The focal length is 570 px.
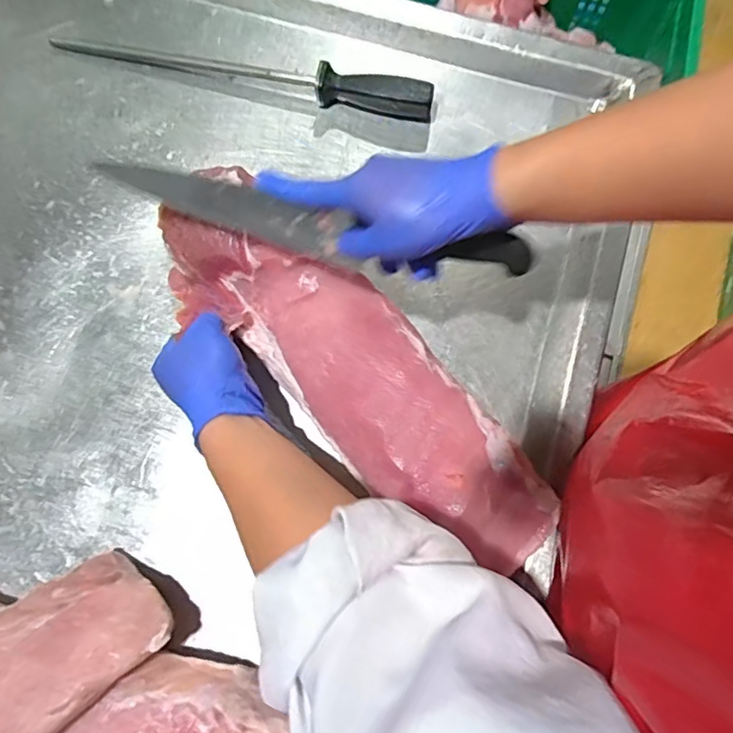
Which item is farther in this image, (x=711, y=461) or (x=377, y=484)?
(x=377, y=484)

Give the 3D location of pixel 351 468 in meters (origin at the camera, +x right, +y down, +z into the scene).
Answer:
(-0.013, 0.090, 0.499)

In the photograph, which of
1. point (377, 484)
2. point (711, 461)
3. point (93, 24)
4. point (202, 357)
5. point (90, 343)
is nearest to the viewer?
point (711, 461)

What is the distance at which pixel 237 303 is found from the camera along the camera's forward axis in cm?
53.0

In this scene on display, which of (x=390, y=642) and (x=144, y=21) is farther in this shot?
(x=144, y=21)

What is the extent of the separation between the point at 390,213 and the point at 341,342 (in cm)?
14.1

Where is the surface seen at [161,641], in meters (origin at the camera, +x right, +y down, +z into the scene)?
(-0.160, 0.214, 0.441)

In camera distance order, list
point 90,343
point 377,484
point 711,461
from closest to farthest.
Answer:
point 711,461, point 377,484, point 90,343

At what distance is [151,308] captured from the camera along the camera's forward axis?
56.6 cm

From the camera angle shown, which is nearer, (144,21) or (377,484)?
(377,484)

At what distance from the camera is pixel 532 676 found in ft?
0.84

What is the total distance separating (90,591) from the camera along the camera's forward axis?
0.45 m

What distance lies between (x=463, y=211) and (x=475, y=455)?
0.21m

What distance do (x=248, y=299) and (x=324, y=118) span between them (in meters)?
0.23

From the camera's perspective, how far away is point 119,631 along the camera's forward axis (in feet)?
1.42

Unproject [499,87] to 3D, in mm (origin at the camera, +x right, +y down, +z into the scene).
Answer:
(143, -300, 608)

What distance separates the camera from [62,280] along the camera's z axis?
1.869 feet

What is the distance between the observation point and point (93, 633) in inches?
16.88

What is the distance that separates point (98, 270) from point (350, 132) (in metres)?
0.30

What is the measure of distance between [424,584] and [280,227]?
11.34 inches

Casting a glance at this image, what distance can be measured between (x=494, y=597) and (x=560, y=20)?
1022 millimetres

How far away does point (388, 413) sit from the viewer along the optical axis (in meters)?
0.48

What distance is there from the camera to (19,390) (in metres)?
0.55
